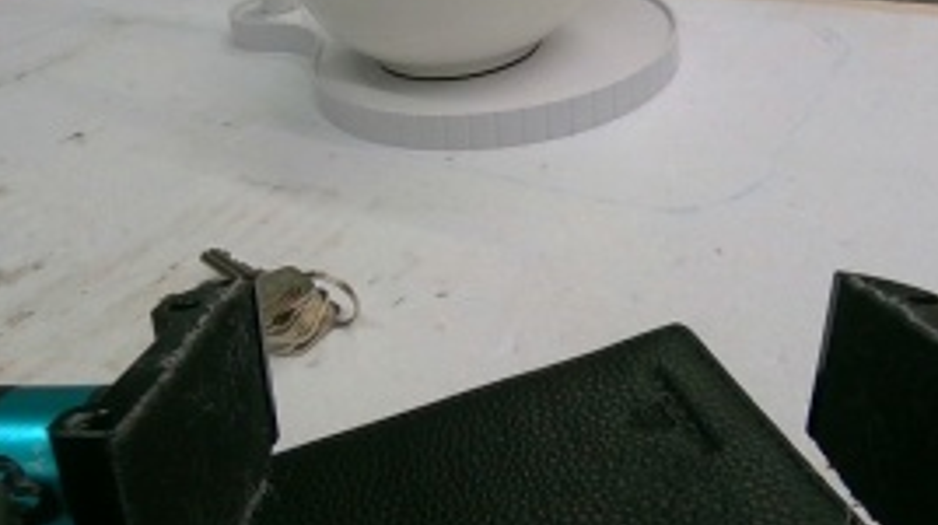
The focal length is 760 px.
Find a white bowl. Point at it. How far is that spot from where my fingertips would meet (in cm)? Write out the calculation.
Where the fingertips would meet: at (542, 407), depth ≈ 11.2 cm
White bowl: at (442, 8), depth ≈ 28.0 cm
Forward = object depth − fingertip depth = 28.0 − 11.2 = 16.8 cm
Right of the fingertips ≈ -2.3 cm
Down from the fingertips ≈ -13.7 cm
Straight-line distance = √(forward² + right² + down²) = √(16.8² + (-2.3)² + (-13.7)²) = 21.8 cm
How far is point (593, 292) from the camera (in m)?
0.221
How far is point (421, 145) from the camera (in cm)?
30.2
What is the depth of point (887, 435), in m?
0.094
